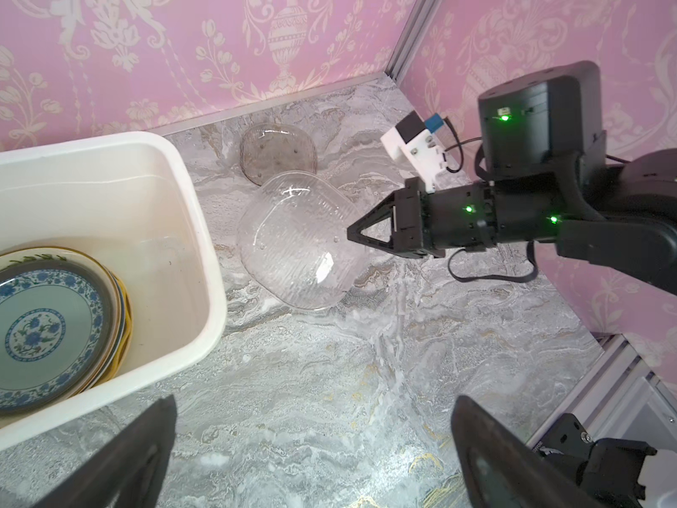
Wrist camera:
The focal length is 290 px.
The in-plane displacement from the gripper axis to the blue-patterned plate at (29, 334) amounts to 12.3 inches to the left and 5.2 inches down.
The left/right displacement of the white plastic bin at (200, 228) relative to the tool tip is 4.1 inches to the left.
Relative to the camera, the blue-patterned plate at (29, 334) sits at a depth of 12.4 inches.
